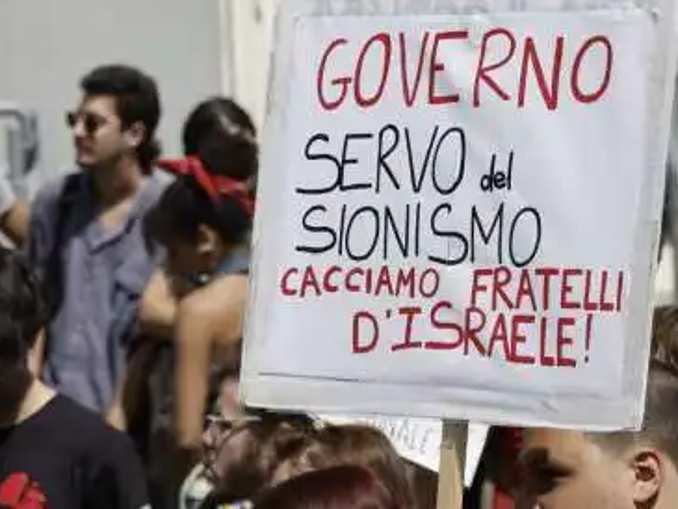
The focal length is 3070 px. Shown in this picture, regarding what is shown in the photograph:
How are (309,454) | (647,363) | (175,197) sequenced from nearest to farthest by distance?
(647,363) < (309,454) < (175,197)

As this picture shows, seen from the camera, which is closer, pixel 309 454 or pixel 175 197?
pixel 309 454

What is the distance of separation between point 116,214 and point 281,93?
391 centimetres

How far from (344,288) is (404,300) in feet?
0.40

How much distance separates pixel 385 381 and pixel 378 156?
0.36m

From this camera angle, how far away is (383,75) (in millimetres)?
4907

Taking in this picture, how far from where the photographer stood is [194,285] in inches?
321

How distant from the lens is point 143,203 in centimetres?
892

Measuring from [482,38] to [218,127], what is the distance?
381cm

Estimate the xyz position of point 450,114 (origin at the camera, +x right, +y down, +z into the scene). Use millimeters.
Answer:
(174, -219, 4802)

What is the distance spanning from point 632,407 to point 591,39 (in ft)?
1.94

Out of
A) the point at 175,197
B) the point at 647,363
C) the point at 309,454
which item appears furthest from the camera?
the point at 175,197

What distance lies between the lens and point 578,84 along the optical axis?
4.64 metres

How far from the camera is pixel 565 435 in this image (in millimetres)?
4503

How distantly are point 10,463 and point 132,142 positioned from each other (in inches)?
99.7

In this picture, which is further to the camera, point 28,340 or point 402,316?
point 28,340

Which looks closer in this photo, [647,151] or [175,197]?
[647,151]

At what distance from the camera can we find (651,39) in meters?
4.58

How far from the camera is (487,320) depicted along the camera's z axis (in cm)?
471

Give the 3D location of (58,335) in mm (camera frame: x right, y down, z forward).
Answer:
(-810, 233, 8860)

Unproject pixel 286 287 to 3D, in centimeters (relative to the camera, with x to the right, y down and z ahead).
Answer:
(-8, 5, 497)

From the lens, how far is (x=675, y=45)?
454 centimetres

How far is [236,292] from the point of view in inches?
308
